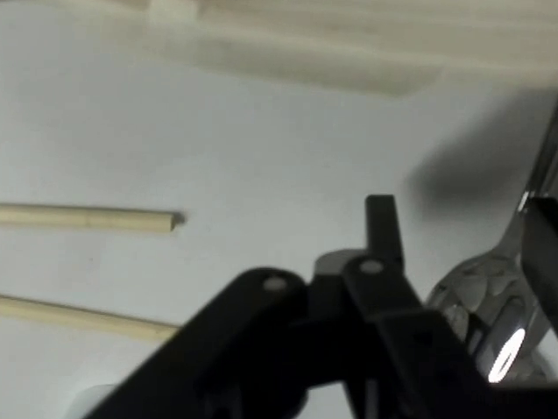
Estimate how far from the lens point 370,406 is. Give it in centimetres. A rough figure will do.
11 cm
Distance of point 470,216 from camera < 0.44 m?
Yes
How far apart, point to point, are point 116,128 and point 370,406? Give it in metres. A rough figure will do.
0.11 m
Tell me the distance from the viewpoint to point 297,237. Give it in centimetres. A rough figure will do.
20 cm
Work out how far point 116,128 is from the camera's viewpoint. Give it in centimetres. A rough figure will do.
18 cm
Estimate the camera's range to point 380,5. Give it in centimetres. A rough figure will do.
9 cm
